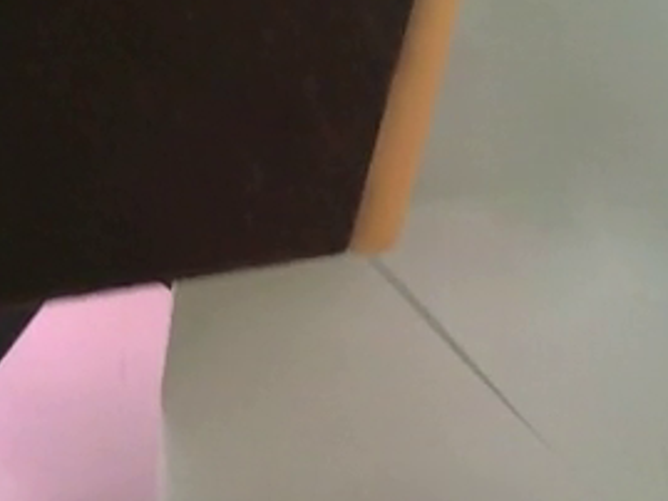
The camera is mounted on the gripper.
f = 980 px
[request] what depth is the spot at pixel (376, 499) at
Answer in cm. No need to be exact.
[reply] 10 cm
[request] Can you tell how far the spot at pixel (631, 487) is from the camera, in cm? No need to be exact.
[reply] 10 cm
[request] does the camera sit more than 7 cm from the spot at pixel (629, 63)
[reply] yep
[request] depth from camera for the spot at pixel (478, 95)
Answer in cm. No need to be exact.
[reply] 11 cm
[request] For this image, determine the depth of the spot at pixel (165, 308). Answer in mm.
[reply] 107 mm
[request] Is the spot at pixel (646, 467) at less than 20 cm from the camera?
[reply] yep
